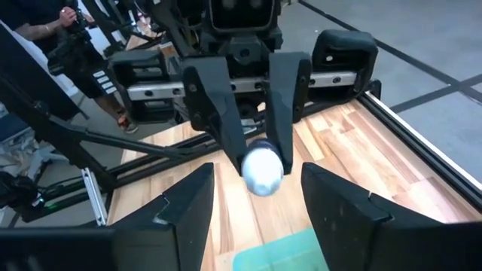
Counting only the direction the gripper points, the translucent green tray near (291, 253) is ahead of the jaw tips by 227 millimetres.
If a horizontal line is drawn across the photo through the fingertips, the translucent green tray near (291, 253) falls below it.
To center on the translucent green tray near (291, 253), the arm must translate right.
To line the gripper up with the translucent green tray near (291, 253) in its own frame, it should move 80 millimetres right and 287 millimetres down.
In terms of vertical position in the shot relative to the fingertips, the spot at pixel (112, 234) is further down.
